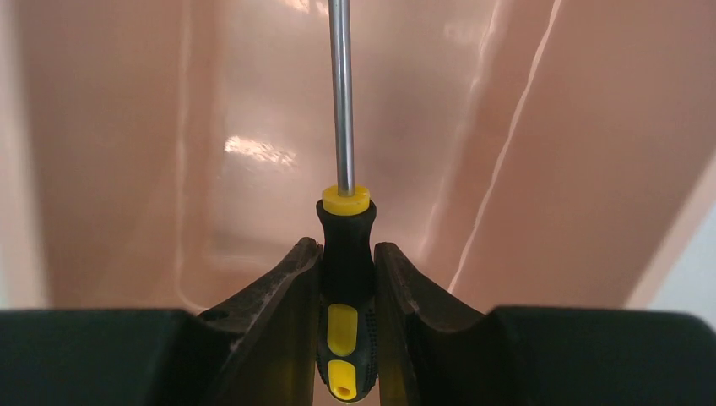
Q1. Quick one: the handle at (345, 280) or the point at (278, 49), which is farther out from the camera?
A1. The point at (278, 49).

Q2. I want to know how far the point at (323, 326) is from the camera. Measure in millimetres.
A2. Somewhere near 129 millimetres.

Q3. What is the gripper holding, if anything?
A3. The gripper is holding a screwdriver by its handle.

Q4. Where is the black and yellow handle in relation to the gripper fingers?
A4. Between the two fingers

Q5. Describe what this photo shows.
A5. A screwdriver with a black and yellow handle and a bare metal shaft is held between two dark gripper fingers. Behind it is the inside of a smooth, shiny, pinkish-brown container, with a pale surface partly visible at the edges.

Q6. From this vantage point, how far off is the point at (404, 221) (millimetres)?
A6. Somewhere near 268 millimetres.

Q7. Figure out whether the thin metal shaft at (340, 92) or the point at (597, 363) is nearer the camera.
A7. The point at (597, 363), it seems.

